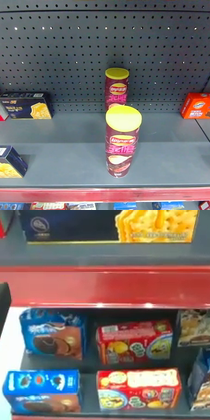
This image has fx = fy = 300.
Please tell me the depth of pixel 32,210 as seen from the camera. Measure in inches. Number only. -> 10.5
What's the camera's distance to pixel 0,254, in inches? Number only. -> 11.4
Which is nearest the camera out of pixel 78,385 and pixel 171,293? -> pixel 171,293
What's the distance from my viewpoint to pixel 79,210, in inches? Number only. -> 10.4
